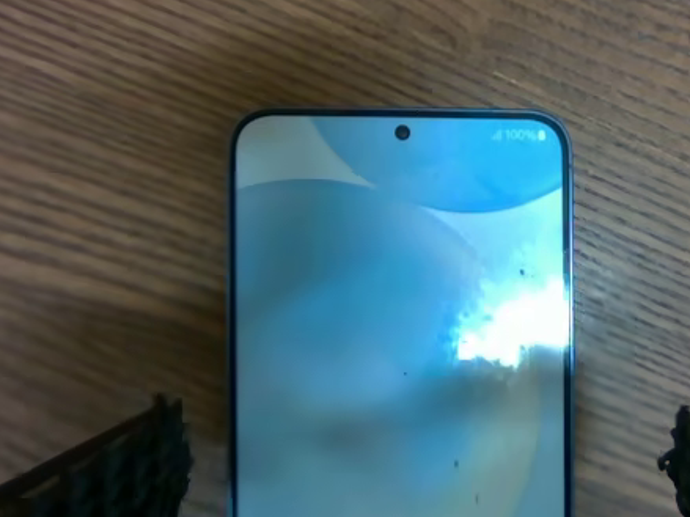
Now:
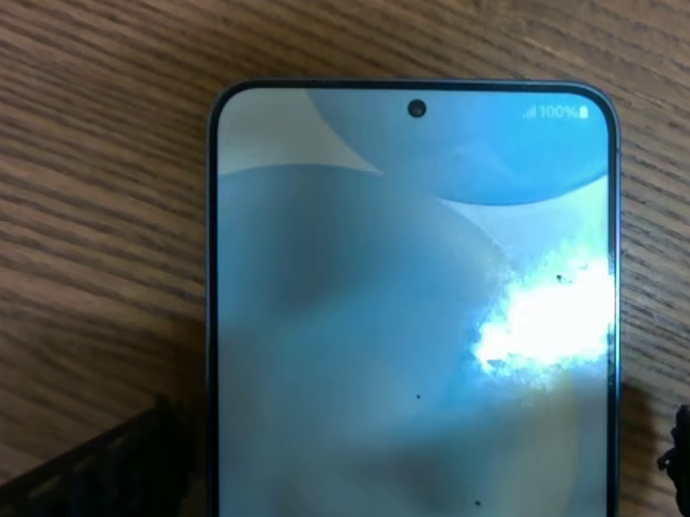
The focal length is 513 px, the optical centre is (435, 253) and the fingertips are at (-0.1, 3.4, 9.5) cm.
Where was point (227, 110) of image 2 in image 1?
[244, 134]
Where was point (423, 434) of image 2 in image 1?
[408, 401]
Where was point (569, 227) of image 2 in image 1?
[530, 230]
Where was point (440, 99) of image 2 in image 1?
[422, 125]
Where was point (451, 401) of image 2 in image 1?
[430, 376]
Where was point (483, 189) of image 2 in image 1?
[457, 199]
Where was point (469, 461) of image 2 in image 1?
[445, 426]
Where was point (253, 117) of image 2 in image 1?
[267, 140]
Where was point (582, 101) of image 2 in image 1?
[540, 126]
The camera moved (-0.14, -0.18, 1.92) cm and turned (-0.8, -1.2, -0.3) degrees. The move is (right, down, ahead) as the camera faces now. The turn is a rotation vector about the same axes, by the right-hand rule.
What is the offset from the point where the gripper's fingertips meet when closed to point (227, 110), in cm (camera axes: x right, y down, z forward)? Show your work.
Same point in image 1: (244, 134)
Lens distortion: small
Without the rotation = (244, 134) rotated by (0.8, 1.2, 0.3) degrees = (256, 126)
Parallax in x = 256 - 227 = 29 px
Pixels from centre = 256 - 435 = -179 px
Depth = (focal length * move right - pixels from centre * move ahead) / parallax = (513 * (-0.14) - (-179) * 1.92) / 29 = (-71.82 - (-343.68)) / 29 = 271.86 / 29 = 9.4 cm
Right of the camera = (x - centre x) * depth / focal length = (227 - 435) * 9.4 / 513 = -3.8 cm
Down from the camera = (y - centre y) * depth / focal length = (110 - 253) * 9.4 / 513 = -2.6 cm
From the fingertips = (right, down, depth) - fingertips = (-3.8, -2.6, 9.4) - (-0.1, 3.4, 9.5) = (-3.7, -6.0, -0.1) cm
If I closed now, would that point be between the fingertips? no
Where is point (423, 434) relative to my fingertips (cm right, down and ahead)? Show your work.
Same point in image 1: (408, 401)
Lens distortion: small
Without the rotation = (408, 401) rotated by (0.8, 1.2, 0.3) degrees = (418, 393)
Parallax in y = 393 - 434 = -41 px
Pixels from centre = 393 - 253 = 140 px
Depth = (focal length * move down - pixels from centre * move ahead) / parallax = (513 * (-0.18) - 140 * 1.92) / (-41) = (-92.34 - 268.8) / (-41) = -361.14 / (-41) = 8.8 cm
Right of the camera = (x - centre x) * depth / focal length = (423 - 435) * 8.8 / 513 = -0.2 cm
Down from the camera = (y - centre y) * depth / focal length = (434 - 253) * 8.8 / 513 = 3.1 cm
From the fingertips = (right, down, depth) - fingertips = (-0.2, 3.1, 8.8) - (-0.1, 3.4, 9.5) = (-0.1, -0.3, -0.7) cm
If I closed now, would that point be between the fingertips? yes
